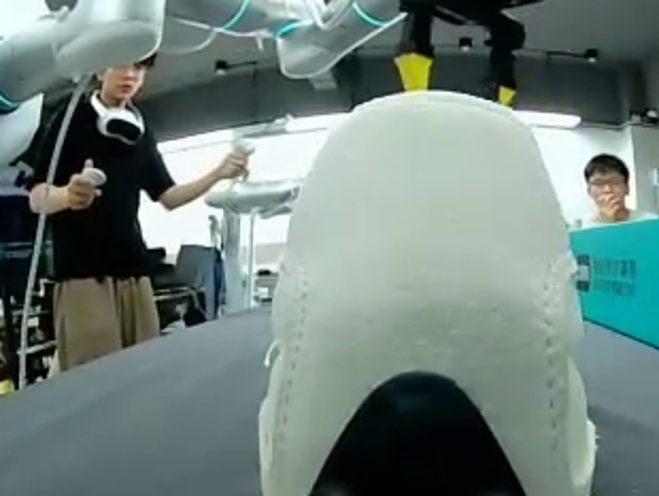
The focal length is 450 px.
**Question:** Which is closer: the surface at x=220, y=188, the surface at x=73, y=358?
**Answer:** Comparing the surface at x=220, y=188 with the surface at x=73, y=358, the nearer to the camera is the surface at x=73, y=358.

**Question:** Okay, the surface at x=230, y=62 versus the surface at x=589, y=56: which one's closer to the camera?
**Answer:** Of the surface at x=230, y=62 and the surface at x=589, y=56, the shallower in depth is the surface at x=589, y=56.

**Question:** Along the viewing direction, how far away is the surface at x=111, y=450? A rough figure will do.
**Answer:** The surface at x=111, y=450 appears at a camera distance of 0.2 m.

